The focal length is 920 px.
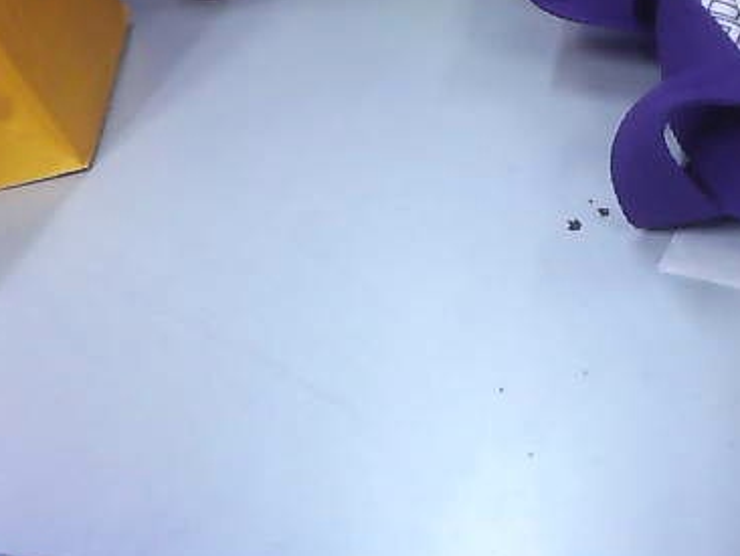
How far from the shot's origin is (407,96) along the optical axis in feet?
1.31

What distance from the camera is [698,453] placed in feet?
0.77

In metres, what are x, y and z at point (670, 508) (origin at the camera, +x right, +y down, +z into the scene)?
(0.074, 0.057, 0.226)

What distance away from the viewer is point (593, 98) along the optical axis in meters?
0.37

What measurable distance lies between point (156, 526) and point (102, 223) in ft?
0.51

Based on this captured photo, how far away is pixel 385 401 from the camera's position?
0.27 metres

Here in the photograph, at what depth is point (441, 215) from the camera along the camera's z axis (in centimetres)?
33.1

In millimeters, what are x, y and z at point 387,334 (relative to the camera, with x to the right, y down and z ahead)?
(6, 18, 292)

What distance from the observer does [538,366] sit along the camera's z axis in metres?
0.27

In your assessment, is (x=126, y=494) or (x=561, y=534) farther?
(x=126, y=494)

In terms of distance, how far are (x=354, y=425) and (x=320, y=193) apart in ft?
0.39

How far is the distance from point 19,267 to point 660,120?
9.61 inches

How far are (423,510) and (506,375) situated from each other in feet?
0.16

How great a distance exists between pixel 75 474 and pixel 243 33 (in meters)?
0.28

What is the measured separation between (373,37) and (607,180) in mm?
169

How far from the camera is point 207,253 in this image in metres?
0.34

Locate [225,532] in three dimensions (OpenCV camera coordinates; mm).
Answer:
(-38, 68, 251)

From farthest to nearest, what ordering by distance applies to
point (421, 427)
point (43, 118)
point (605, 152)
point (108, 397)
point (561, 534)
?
point (43, 118)
point (605, 152)
point (108, 397)
point (421, 427)
point (561, 534)

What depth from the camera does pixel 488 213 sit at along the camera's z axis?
0.33 meters

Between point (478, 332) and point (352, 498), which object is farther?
point (478, 332)

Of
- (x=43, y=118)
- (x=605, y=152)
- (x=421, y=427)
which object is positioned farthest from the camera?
(x=43, y=118)

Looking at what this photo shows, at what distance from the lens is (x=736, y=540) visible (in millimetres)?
216

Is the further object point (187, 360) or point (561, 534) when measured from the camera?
point (187, 360)
